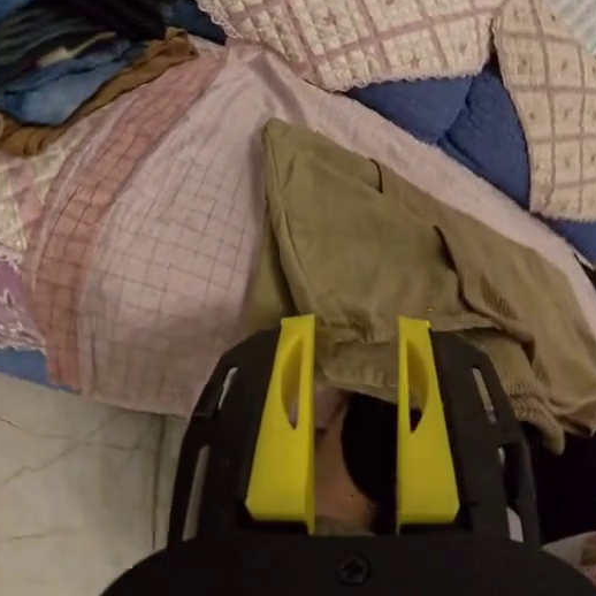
**Question:** Which sits in front relative to the camera, the spot at (129, 144) or the spot at (116, 84)?
**Answer:** Closer: the spot at (129, 144)

**Question:** Estimate the distance from the camera to the spot at (84, 170). In cm, please.
**Answer:** 32.4 cm, roughly.

**Question:** What is the depth value of the spot at (138, 319)? In cm, please.
**Answer:** 31.2 cm, roughly.

**Question:** What is the Euclidean distance between the spot at (116, 84) and the spot at (290, 55)? In cm, please.
**Answer:** 46.9 cm or so.

